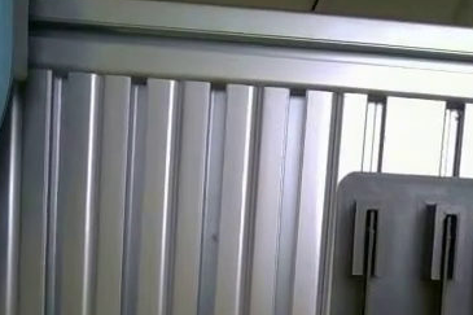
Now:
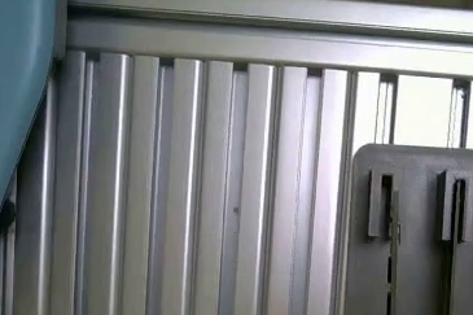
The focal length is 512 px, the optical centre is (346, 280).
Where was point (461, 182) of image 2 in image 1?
[453, 217]
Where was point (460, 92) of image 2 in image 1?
[454, 114]
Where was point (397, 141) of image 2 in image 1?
[385, 168]
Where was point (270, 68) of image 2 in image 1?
[249, 88]
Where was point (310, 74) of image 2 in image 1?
[293, 95]
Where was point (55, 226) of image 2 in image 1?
[23, 254]
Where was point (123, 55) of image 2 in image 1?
[92, 74]
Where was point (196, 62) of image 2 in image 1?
[170, 82]
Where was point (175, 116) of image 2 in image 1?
[149, 138]
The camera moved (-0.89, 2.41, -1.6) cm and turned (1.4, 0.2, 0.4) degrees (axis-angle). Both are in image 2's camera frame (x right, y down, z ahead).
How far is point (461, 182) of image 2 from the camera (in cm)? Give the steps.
Same point in image 1: (453, 217)
Lens distortion: small
Corrected for the turn = (453, 217) rotated by (-1.4, -0.2, -0.4) degrees = (450, 229)
Disparity in y = 229 - 182 = 47 px
Pixels from centre = 229 - 280 = -51 px
Depth = (focal length · move down - pixels from centre · move ahead) / disparity = (512 · 2.41 - (-51) · (-1.6)) / 47 = (1233.92 - 81.6) / 47 = 1152.32 / 47 = 24.5 cm
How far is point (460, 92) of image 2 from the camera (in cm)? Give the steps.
Same point in image 1: (454, 114)
Lens distortion: small
Corrected for the turn = (454, 114) rotated by (-1.4, -0.2, -0.4) degrees = (450, 127)
Disparity in y = 127 - 92 = 35 px
Pixels from centre = 127 - 280 = -153 px
Depth = (focal length · move down - pixels from centre · move ahead) / disparity = (512 · 2.41 - (-153) · (-1.6)) / 35 = (1233.92 - 244.8) / 35 = 989.12 / 35 = 28.3 cm
